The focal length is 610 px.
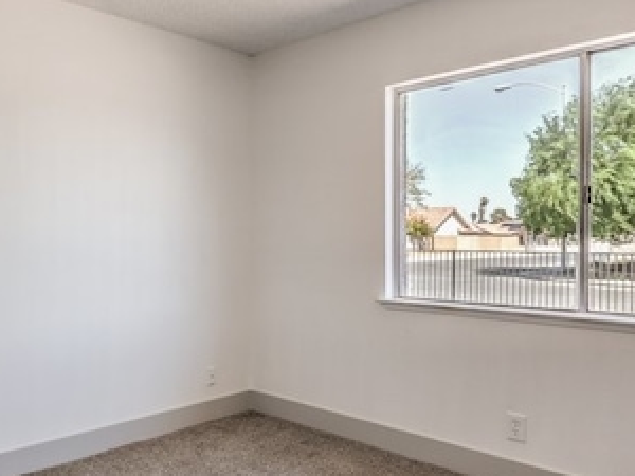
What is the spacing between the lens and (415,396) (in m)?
3.45

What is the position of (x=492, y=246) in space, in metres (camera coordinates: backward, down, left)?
(-3.36, 0.04, -0.85)

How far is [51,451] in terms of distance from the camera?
9.72ft

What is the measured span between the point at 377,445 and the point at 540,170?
1.68m

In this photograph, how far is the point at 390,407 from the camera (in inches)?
140

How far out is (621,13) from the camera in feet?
9.32

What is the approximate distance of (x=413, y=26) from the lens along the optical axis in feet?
11.3

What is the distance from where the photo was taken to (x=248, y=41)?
3.91 meters

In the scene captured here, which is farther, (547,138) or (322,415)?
(322,415)

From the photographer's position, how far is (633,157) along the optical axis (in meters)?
2.94

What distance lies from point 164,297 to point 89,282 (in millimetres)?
547

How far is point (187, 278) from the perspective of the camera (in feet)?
12.5

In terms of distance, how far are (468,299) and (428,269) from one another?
0.87 feet

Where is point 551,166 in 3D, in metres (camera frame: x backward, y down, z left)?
(-3.17, -0.34, -1.06)

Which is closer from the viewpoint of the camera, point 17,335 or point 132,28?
point 17,335

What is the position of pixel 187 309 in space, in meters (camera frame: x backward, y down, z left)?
(-3.79, 0.45, 0.83)

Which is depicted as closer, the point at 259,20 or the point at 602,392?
the point at 602,392

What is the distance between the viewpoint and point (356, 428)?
12.0ft

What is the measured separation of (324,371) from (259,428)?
1.76 feet

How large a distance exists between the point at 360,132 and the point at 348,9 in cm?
68

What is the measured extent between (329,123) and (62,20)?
1.65m
